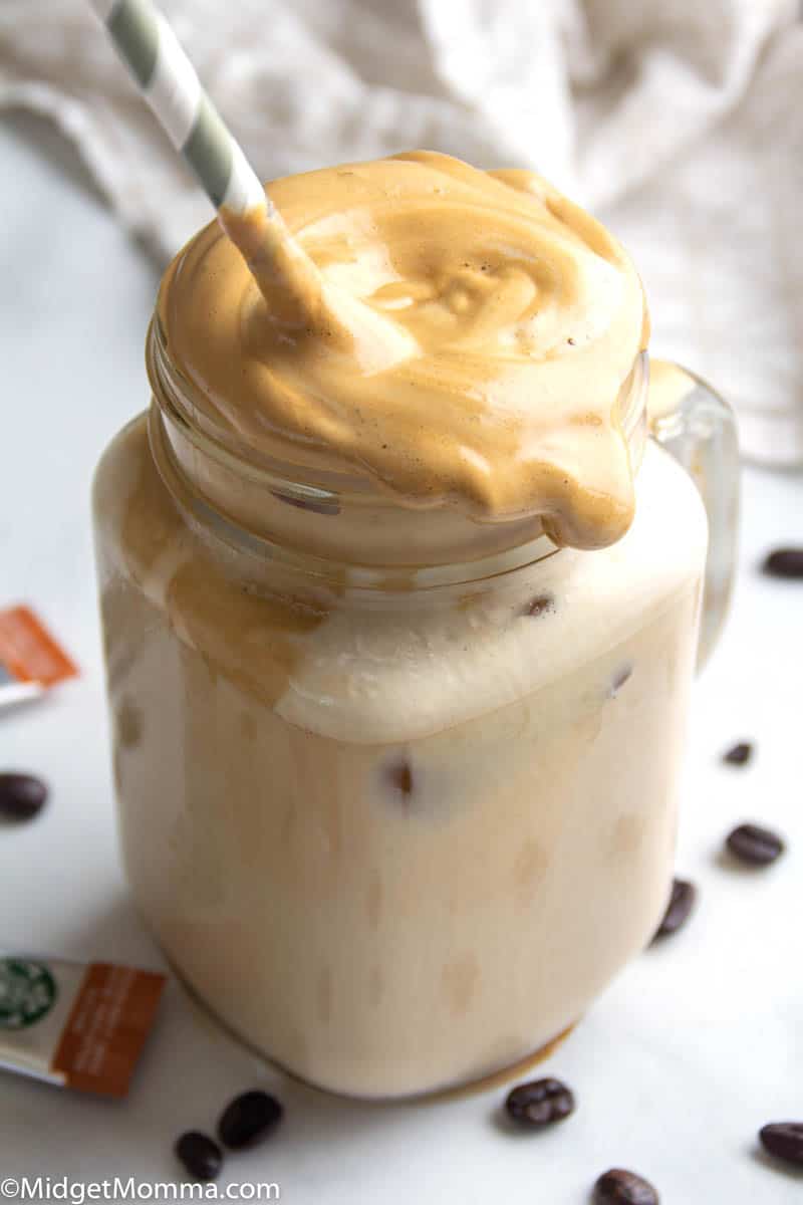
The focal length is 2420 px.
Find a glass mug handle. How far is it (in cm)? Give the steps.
Position in the image: (711, 474)
Edge pixels: (684, 370), (704, 664)
Size in pixels = √((704 - 684)² + (664 - 370)²) = 295 px
Real size ≈ 4.9 cm
Distance = focal length · real size / size in pixels = 2420 · 4.9 / 295 = 40.2 cm
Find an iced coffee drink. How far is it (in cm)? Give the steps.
Position in the image: (398, 631)
Edge pixels: (384, 1093), (413, 153)
Size in pixels = √((413 - 384)² + (1093 - 153)²) = 940 px
Real size ≈ 13.7 cm
Distance = focal length · real size / size in pixels = 2420 · 13.7 / 940 = 35.3 cm
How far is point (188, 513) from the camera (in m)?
0.357
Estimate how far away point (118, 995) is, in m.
0.425
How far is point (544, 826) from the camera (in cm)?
36.7
